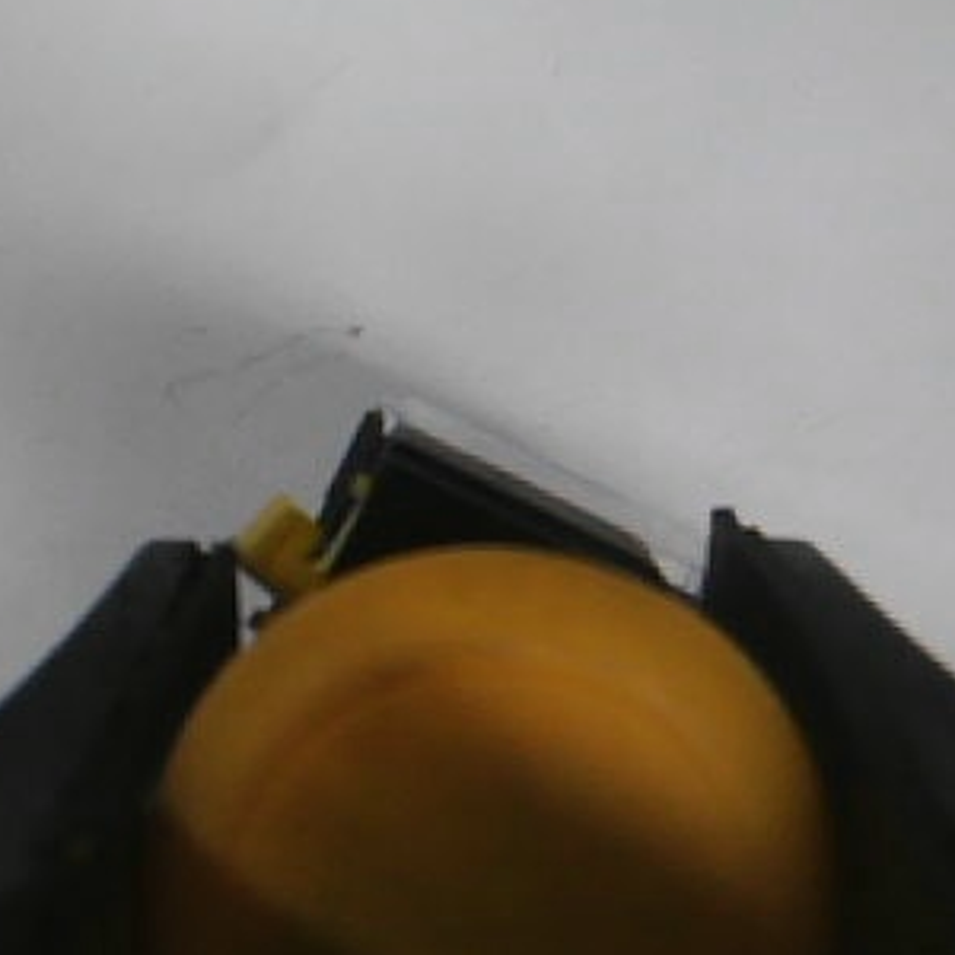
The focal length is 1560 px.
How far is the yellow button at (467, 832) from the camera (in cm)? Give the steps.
Physical size: about 3.6 cm
Edge pixels: (160, 832), (822, 832)
Size in pixels = 822 - 160 = 662 px
Depth = focal length * physical size / size in pixels = 1560 * 3.6 / 662 = 8.5 cm
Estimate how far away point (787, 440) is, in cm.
19.6
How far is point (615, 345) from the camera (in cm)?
19.2
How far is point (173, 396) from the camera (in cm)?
18.5
